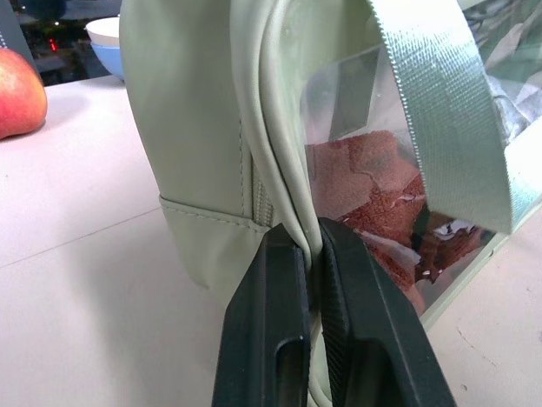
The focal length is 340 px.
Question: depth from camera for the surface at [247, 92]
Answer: 68 mm

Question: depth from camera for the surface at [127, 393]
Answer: 140 mm

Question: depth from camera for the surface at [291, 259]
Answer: 70 mm

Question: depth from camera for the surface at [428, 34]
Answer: 79 mm

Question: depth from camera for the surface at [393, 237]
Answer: 130 mm

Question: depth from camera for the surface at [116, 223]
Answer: 234 mm

